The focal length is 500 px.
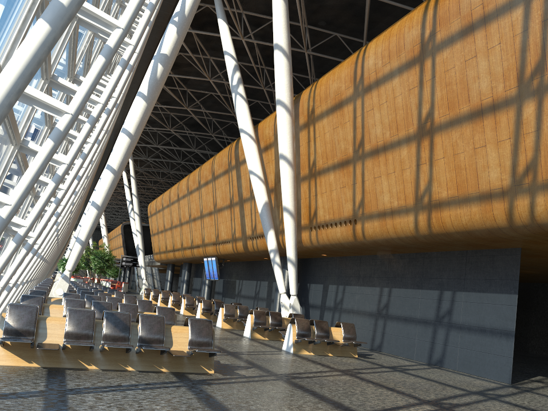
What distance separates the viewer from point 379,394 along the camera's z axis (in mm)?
7804

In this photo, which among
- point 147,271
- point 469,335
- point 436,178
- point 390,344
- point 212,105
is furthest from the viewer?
point 147,271

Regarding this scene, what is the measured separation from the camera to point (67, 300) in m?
10.3

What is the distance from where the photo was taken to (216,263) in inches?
1076

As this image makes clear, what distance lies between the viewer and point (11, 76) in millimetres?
2745

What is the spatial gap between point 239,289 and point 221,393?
70.1 feet

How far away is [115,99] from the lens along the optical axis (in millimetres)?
10989

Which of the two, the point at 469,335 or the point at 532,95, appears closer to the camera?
the point at 532,95

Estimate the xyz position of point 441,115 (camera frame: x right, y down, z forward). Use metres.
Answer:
(3.53, -1.87, 10.92)

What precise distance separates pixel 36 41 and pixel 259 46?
33.4m

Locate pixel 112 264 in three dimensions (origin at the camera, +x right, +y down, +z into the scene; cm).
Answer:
(-1476, 542, 4588)

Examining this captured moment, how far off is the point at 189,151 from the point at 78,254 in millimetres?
49991

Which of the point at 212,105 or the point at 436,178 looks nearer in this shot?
the point at 436,178

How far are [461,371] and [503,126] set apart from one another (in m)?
6.08

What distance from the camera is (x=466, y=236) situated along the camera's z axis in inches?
423

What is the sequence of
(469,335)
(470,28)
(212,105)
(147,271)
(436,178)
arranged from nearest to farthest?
(470,28), (436,178), (469,335), (212,105), (147,271)

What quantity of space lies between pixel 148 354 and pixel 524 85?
7.84 meters

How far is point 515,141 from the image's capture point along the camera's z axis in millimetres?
9240

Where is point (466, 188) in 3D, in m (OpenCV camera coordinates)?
(3.92, -0.35, 10.35)

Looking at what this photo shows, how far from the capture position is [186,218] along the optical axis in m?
32.0

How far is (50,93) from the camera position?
28.1 ft

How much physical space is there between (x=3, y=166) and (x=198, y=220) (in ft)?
71.5

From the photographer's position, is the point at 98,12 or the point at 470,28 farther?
the point at 470,28
